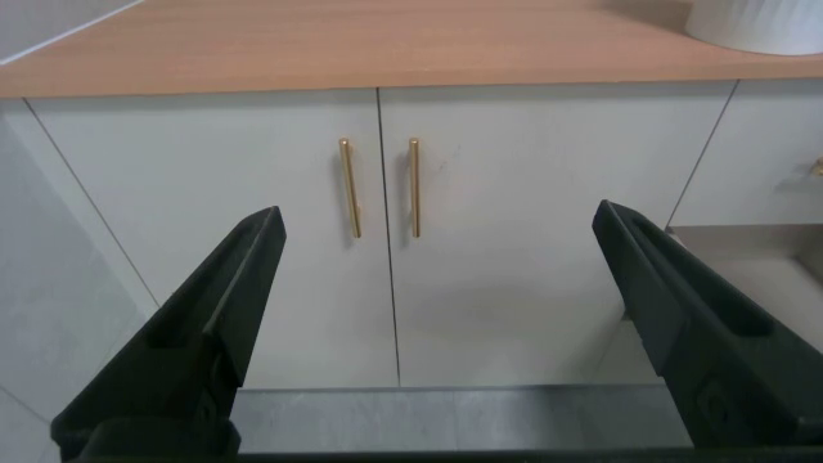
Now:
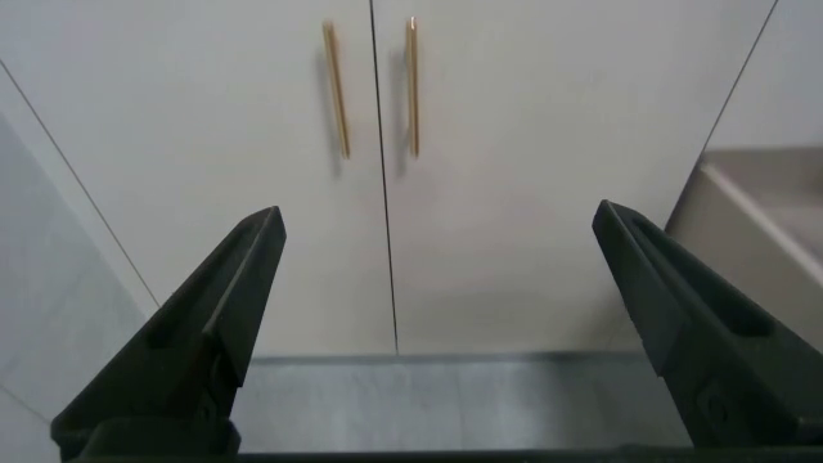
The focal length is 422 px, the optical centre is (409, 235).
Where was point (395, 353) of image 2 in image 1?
[397, 385]
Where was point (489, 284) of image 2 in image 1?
[482, 330]
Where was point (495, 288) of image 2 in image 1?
[488, 333]
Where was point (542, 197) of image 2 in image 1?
[528, 262]
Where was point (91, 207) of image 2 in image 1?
[132, 271]
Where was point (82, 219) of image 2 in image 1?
[123, 280]
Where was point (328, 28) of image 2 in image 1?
[344, 143]
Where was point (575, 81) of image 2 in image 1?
[554, 176]
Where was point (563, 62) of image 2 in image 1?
[544, 162]
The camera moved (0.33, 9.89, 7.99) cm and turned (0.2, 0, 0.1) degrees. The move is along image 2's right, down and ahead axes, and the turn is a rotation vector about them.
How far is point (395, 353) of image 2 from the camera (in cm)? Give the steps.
In image 1: (397, 385)
Lens distortion: small
Without the rotation = (397, 385) rotated by (-0.2, 0, -0.1) degrees = (397, 387)
Parallax in y = 387 − 353 = 34 px
Pixels from centre = 387 − 235 = 152 px
Depth = (focal length × move down − pixels from centre × move ahead) ÷ parallax = (422 × 9.89 − 152 × 7.99) ÷ 34 = (4173.58 − 1214.48) ÷ 34 = 2959.1 ÷ 34 = 87.0 cm
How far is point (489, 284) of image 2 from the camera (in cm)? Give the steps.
In image 1: (482, 330)
Lens distortion: small
Without the rotation = (482, 330) rotated by (-0.2, 0, -0.1) degrees = (482, 331)
Parallax in y = 331 − 284 = 47 px
Pixels from centre = 331 − 235 = 96 px
Depth = (focal length × move down − pixels from centre × move ahead) ÷ parallax = (422 × 9.89 − 96 × 7.99) ÷ 47 = (4173.58 − 767.04) ÷ 47 = 3406.54 ÷ 47 = 72.5 cm
